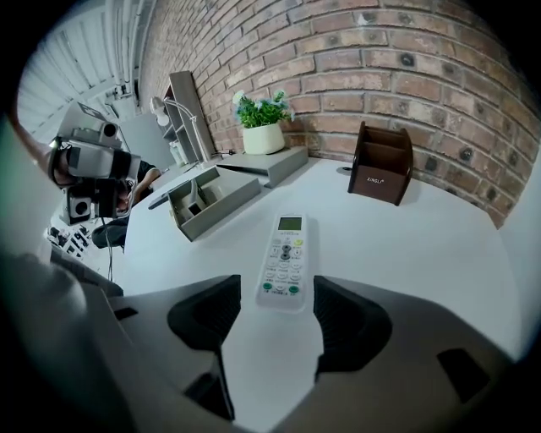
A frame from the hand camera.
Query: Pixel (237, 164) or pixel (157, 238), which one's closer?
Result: pixel (157, 238)
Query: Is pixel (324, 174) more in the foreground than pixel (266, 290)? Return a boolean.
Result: false
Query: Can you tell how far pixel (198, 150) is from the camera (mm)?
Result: 681 mm
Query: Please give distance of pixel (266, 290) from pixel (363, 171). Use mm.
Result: 235 mm
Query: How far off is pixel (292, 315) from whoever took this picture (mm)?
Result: 109 mm
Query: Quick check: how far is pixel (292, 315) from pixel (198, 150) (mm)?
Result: 911 mm
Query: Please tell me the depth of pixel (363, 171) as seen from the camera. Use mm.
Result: 192 mm
